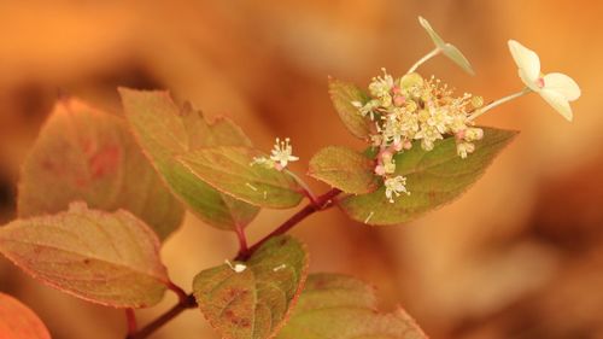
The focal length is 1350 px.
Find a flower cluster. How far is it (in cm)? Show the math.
Pixel: (415, 120)
Opposite edges: (370, 135), (481, 104)
Apparent size = sqrt((481 - 370)^2 + (135 - 104)^2) = 115 px
Physical size: about 2.8 cm
Distance from the camera = focal length * physical size / apparent size = 1350 * 2.8 / 115 = 32.9 cm
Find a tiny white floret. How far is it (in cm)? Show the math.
Pixel: (546, 82)
Opposite edges: (509, 45), (572, 114)
Apparent size = sqrt((572 - 509)^2 + (114 - 45)^2) = 93 px
Physical size: about 2.4 cm
Distance from the camera = focal length * physical size / apparent size = 1350 * 2.4 / 93 = 34.8 cm
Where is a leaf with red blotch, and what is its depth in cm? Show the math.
Pixel: (93, 169)
Opposite edges: (34, 145), (183, 210)
Apparent size = sqrt((183 - 34)^2 + (210 - 145)^2) = 163 px
Physical size: about 5.2 cm
Distance from the camera = focal length * physical size / apparent size = 1350 * 5.2 / 163 = 43.1 cm
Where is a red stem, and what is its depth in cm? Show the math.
Pixel: (294, 220)
Opposite edges: (236, 259), (339, 190)
Apparent size = sqrt((339 - 236)^2 + (259 - 190)^2) = 124 px
Physical size: about 3.3 cm
Distance from the camera = focal length * physical size / apparent size = 1350 * 3.3 / 124 = 35.9 cm
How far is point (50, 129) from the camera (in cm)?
42.6
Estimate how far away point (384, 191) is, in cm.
35.3
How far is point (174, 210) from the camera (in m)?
0.431
